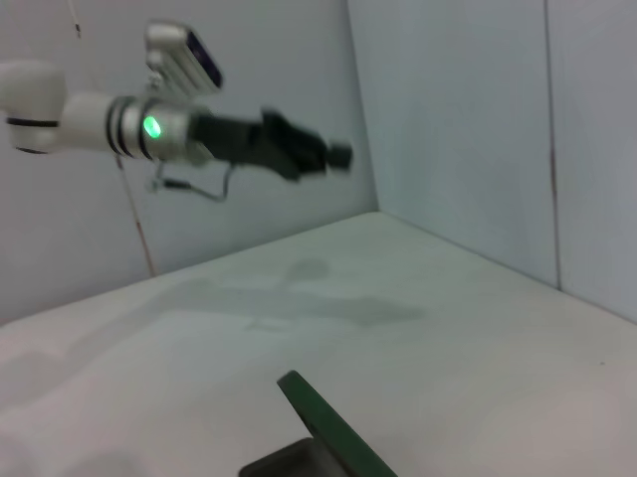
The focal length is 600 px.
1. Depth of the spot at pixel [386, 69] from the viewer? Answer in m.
The camera is 0.810 m from the spot at pixel [386, 69].
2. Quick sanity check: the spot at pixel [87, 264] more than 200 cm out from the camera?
No.
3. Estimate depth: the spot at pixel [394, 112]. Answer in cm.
Somewhere near 82.7 cm.
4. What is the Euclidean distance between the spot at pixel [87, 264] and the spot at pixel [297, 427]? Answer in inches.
approx 18.2 in
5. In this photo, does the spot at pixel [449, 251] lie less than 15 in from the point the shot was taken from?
No.
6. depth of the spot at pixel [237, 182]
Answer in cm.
That's 89.5 cm.
